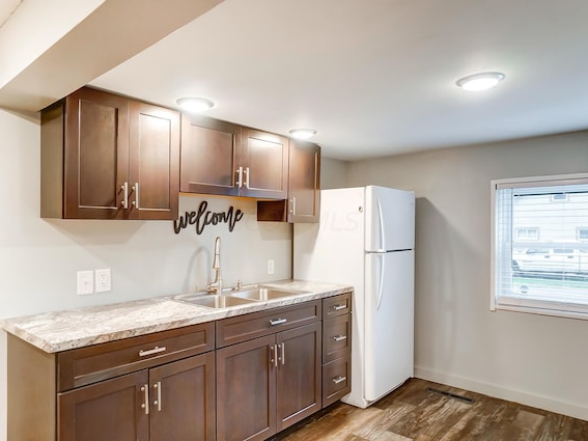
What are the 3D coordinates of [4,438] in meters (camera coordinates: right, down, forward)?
(-1.43, 1.08, 1.99)

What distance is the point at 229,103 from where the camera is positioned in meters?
2.35

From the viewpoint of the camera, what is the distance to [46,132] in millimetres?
2081

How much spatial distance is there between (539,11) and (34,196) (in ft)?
7.78

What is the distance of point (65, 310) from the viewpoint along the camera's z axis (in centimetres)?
219

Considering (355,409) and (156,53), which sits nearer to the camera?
(156,53)

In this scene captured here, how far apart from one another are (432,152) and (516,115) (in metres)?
1.15

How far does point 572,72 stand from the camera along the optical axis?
187 centimetres

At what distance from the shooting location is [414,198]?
3.65 meters

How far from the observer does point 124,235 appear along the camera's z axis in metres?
2.49

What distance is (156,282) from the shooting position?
8.68 feet

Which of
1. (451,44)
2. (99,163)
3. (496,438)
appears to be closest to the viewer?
(451,44)

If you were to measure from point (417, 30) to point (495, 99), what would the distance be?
1.03 meters

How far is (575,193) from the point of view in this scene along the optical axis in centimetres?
305

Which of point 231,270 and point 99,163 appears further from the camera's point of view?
point 231,270

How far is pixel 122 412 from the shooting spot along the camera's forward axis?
6.01ft

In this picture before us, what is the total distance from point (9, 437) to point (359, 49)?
2438 mm

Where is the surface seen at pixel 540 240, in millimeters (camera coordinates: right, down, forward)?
(1956, 157, 3211)

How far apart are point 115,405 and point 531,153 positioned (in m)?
3.33

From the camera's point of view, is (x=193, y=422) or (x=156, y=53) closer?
(x=156, y=53)

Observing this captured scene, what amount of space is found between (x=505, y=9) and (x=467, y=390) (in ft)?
10.4

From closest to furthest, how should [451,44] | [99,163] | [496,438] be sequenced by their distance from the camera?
[451,44], [99,163], [496,438]

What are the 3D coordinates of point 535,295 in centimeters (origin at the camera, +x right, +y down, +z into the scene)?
(193, 60, 324)
